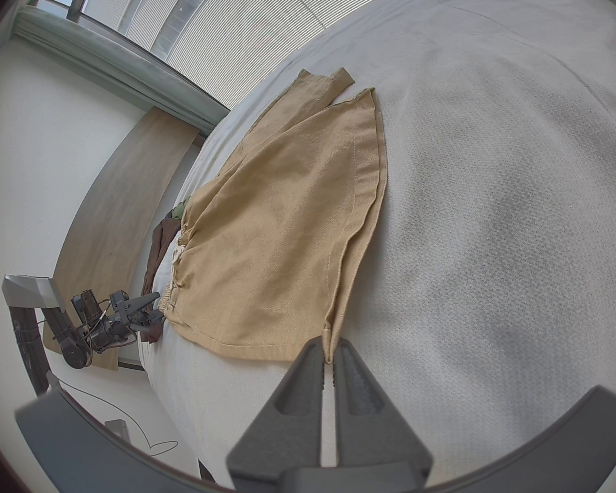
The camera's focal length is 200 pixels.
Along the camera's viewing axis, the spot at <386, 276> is 106 mm out.
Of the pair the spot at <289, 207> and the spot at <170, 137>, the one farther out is the spot at <170, 137>.
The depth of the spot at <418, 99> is 119 mm.
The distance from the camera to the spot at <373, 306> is 106 mm.
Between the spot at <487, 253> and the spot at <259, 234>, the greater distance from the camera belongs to the spot at <259, 234>.
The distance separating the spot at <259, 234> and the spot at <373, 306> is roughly 127 mm.
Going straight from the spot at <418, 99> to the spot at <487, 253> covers 135 mm.
